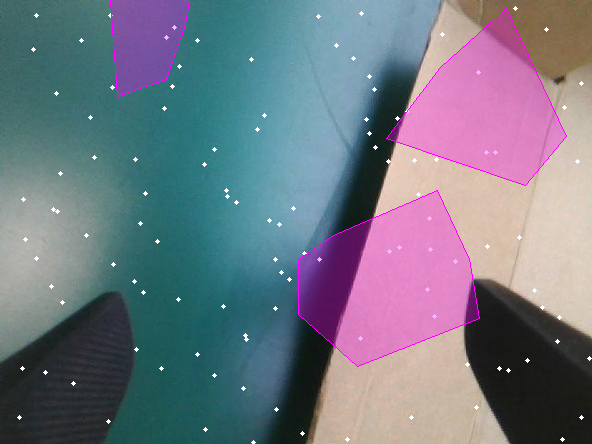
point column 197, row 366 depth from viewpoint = 215 millimetres
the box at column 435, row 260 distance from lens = 246 millimetres
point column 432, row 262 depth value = 245 millimetres
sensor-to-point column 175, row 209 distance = 219 millimetres
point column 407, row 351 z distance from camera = 237 millimetres
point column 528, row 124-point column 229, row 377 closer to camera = Point column 229, row 377
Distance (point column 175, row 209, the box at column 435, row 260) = 138 millimetres
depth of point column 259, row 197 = 228 millimetres
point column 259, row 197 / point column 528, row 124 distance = 161 millimetres
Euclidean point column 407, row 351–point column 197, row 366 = 106 millimetres
